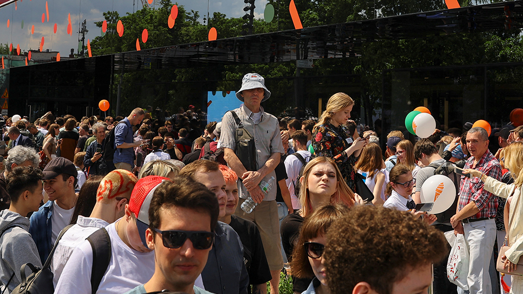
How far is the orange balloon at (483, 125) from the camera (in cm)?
1094.5
